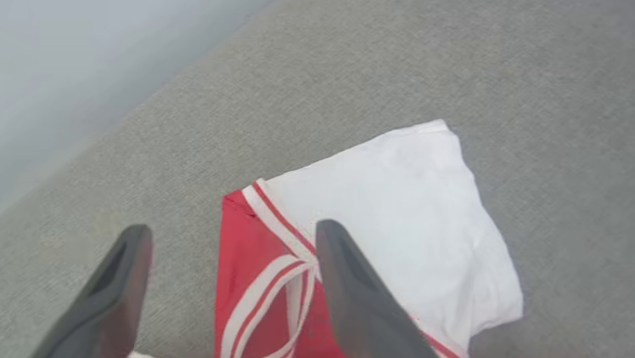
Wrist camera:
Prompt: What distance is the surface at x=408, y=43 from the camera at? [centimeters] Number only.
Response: 33.4

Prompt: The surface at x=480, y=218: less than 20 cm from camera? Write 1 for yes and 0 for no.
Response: 0

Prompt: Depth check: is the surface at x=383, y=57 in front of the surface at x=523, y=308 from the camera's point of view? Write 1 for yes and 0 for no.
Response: 0

